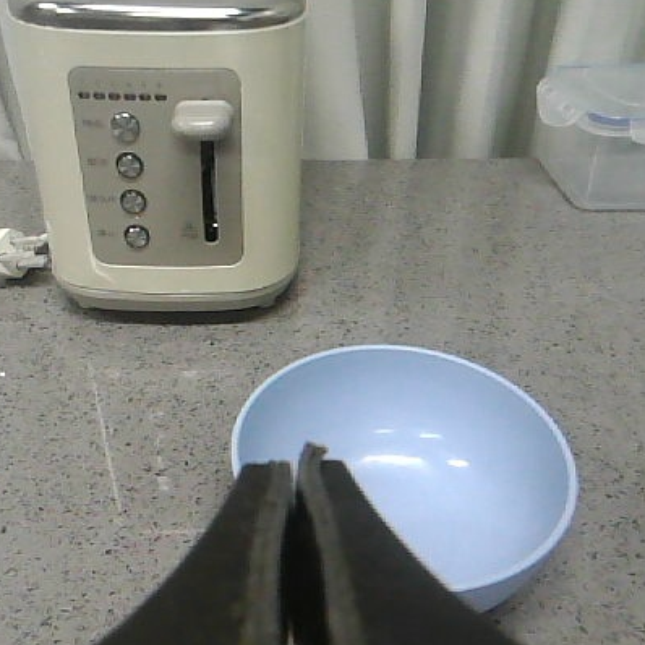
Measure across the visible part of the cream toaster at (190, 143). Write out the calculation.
Real span ≈ 14.1 cm
Endpoints: (29, 140), (300, 146)
Span in the image = √((300 − 29)² + (146 − 140)²) = 271 px
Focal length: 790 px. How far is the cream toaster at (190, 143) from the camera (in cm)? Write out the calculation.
Depth = focal length × real span / span in the image = 790 × 14.1 / 271 = 41.1 cm
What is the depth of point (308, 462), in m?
0.120
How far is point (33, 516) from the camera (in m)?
0.355
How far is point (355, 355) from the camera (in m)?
0.366
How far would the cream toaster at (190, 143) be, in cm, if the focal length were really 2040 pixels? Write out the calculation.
Depth = focal length × real span / span in the image = 2040 × 14.1 / 271 = 106.1 cm
